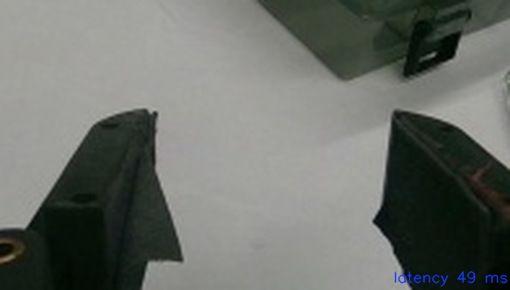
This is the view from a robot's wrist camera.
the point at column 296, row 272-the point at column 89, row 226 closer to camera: the point at column 89, row 226
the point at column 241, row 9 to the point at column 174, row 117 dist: 0.077 m
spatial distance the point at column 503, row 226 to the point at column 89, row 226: 0.052 m
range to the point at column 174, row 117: 0.199 m
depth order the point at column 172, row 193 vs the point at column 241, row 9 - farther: the point at column 241, row 9
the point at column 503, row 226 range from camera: 0.073 m
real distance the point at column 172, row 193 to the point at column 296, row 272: 0.045 m
